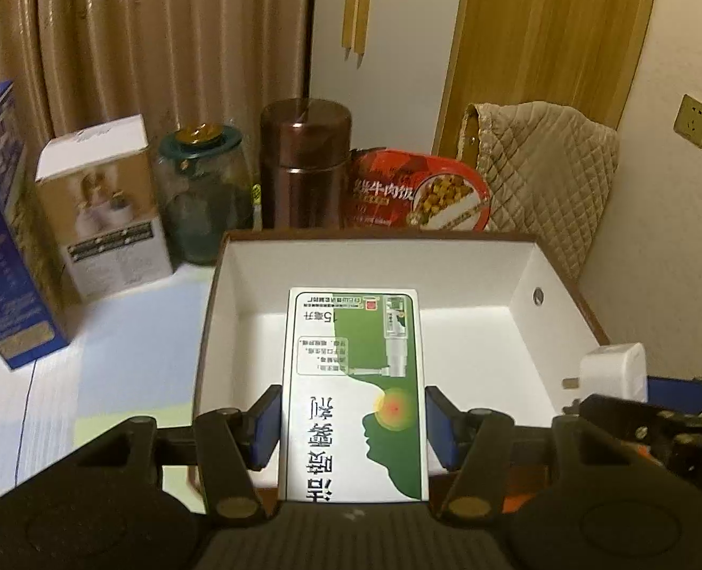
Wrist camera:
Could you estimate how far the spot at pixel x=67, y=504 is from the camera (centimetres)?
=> approx. 4.9 cm
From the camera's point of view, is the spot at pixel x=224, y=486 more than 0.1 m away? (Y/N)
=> N
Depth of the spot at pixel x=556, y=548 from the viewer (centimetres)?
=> approx. 4.4 cm
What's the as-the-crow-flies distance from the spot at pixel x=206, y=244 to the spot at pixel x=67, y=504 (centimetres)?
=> approx. 45.5 cm
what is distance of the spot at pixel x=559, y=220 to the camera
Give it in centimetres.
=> approx. 73.7 cm
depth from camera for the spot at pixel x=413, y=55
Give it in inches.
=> approx. 24.4 in
